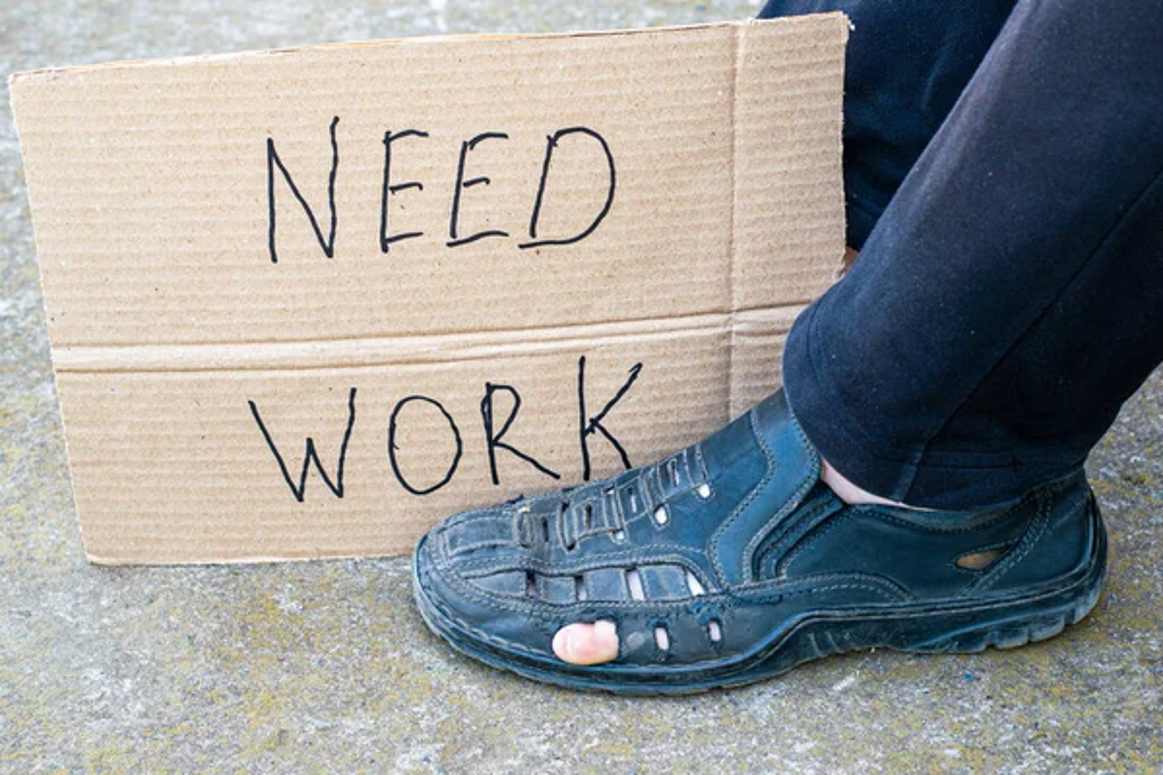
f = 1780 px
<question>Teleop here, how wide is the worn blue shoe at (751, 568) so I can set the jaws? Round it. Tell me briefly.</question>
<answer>Probably around 11 cm.</answer>
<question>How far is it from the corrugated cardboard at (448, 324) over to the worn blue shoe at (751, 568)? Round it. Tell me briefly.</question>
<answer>The distance is about 18 cm.</answer>
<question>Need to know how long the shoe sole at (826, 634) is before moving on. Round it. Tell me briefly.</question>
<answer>Maybe 28 cm.</answer>
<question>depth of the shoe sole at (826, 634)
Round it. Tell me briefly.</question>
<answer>It's about 75 cm away.</answer>
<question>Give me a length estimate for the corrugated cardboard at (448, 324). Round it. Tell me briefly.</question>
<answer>36 cm, roughly.</answer>
